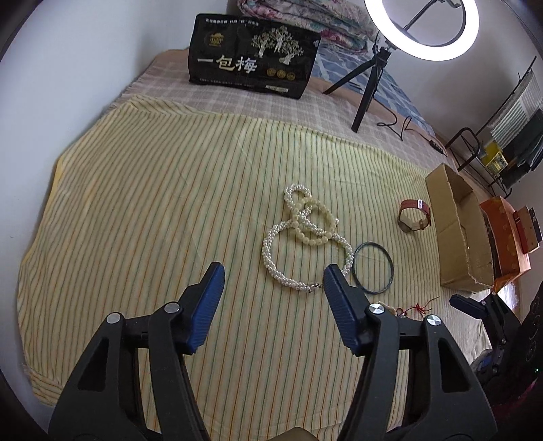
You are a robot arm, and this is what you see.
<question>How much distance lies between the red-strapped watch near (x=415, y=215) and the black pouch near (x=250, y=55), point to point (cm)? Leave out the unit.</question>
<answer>41.5</answer>
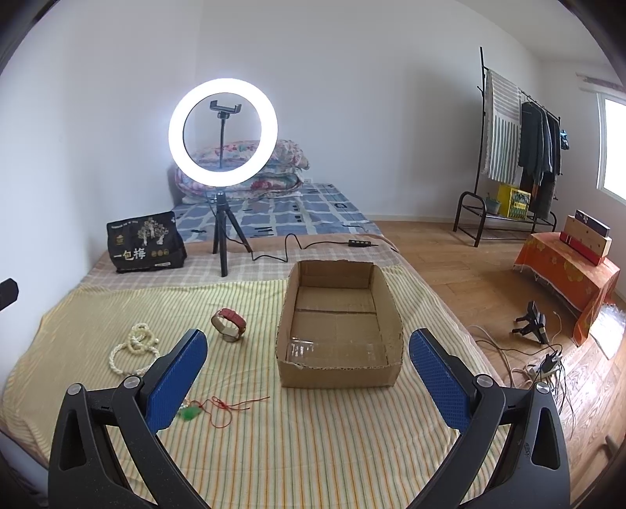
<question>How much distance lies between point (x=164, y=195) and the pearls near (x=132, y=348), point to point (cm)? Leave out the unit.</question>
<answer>103.3</answer>
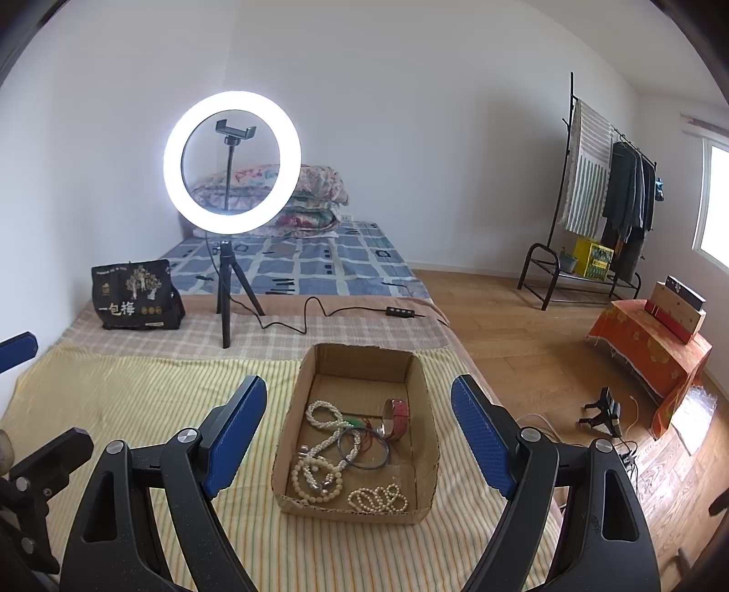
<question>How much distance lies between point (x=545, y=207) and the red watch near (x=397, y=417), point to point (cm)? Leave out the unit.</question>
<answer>217.2</answer>
